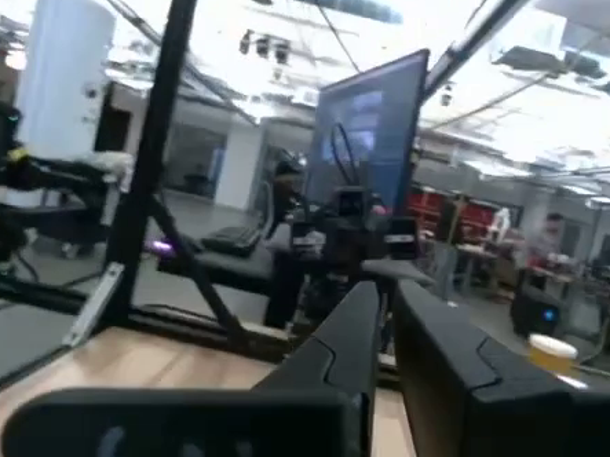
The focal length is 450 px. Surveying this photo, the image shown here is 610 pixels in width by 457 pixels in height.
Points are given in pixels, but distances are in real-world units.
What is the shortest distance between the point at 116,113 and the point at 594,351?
18.247 feet

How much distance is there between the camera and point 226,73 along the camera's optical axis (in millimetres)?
4994

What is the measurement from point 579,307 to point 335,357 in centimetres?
551.0

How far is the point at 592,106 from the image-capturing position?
4.730m

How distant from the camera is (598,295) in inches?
179.16

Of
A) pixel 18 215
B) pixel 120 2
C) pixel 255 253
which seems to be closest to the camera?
pixel 18 215

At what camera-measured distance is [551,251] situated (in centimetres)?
487.1

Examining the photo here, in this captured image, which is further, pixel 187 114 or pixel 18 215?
pixel 187 114

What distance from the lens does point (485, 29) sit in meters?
2.864

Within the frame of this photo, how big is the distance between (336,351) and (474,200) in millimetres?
5406

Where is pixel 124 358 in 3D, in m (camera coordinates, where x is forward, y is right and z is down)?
(0.690, -0.267, 0.194)

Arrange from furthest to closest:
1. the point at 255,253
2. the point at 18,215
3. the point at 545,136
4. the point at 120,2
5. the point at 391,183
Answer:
1. the point at 545,136
2. the point at 120,2
3. the point at 255,253
4. the point at 391,183
5. the point at 18,215

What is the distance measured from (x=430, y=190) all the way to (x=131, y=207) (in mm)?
4757

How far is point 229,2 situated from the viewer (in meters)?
4.449

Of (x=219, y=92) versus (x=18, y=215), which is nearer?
(x=18, y=215)

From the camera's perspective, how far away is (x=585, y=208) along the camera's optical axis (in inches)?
189.90

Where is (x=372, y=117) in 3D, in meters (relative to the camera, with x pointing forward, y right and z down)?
(1.245, 0.193, -0.313)

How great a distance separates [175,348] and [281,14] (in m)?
4.367

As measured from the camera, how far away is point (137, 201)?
2.529 ft

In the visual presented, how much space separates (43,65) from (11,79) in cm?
80.4

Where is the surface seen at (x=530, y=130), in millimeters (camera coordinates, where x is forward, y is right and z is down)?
(4900, 2609, -1136)

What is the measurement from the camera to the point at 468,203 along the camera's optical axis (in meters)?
5.090

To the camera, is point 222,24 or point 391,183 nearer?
point 391,183
